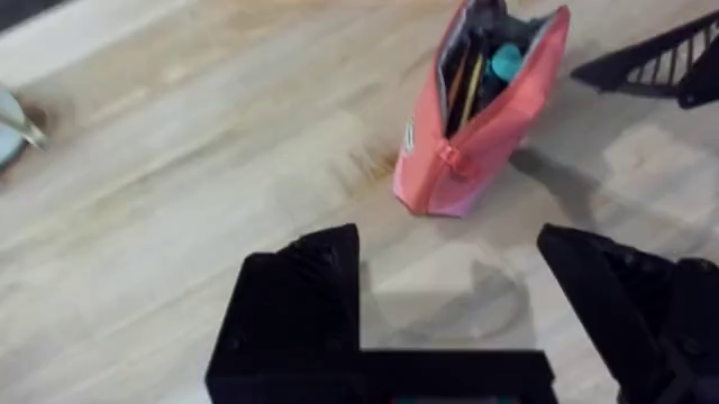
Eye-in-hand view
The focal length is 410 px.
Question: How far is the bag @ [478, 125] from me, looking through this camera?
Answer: 0.338 m or so.

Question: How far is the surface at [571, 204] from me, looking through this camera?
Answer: 0.402 m or so.

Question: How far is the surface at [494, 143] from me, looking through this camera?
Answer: 0.359 m or so.

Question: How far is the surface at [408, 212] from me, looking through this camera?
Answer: 0.409 m or so.

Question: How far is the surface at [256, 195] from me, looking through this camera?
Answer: 0.424 m or so.

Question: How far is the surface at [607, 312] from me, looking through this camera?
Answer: 0.164 m or so.

